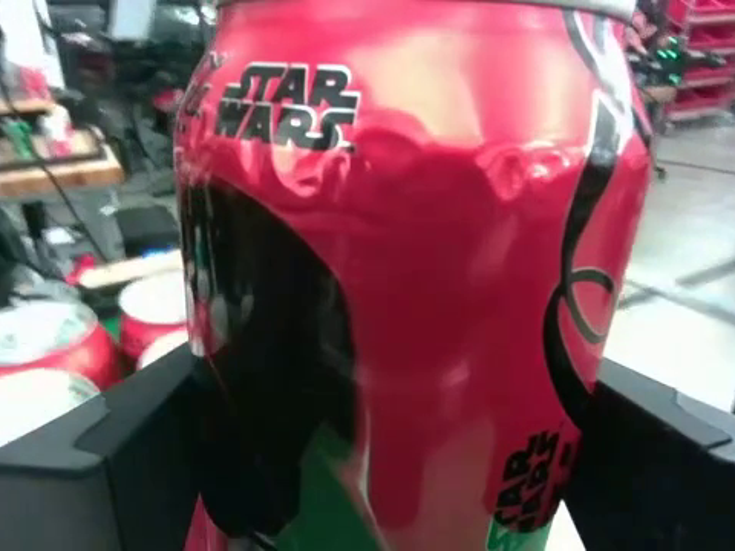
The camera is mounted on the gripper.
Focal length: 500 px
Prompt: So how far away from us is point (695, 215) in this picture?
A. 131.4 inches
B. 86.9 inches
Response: A. 131.4 inches

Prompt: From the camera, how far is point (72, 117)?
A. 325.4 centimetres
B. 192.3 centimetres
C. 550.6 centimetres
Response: B. 192.3 centimetres

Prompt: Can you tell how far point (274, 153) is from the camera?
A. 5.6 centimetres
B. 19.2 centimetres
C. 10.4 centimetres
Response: A. 5.6 centimetres

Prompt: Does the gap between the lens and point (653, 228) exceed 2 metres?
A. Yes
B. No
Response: A. Yes

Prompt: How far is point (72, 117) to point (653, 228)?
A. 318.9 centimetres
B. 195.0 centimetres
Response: A. 318.9 centimetres

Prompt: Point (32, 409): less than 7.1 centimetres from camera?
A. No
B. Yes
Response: A. No

